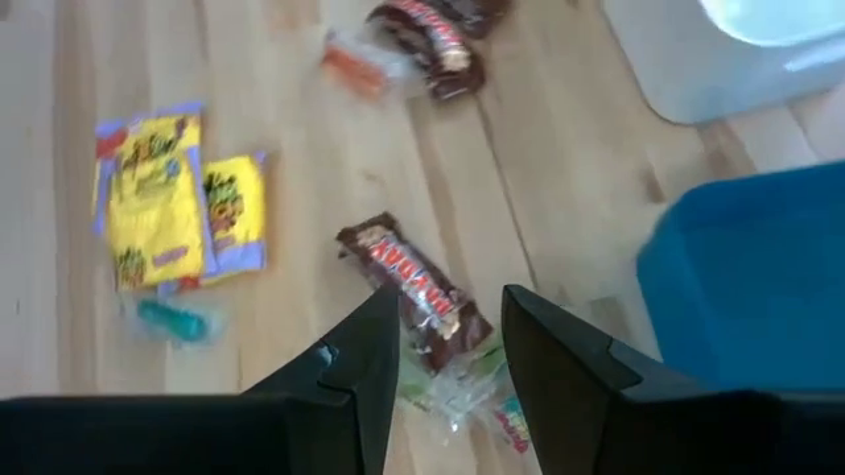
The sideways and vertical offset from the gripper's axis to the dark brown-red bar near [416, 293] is 1.3 cm left and 5.3 cm down.
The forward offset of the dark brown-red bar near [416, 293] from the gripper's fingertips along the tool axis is 10.6 cm.
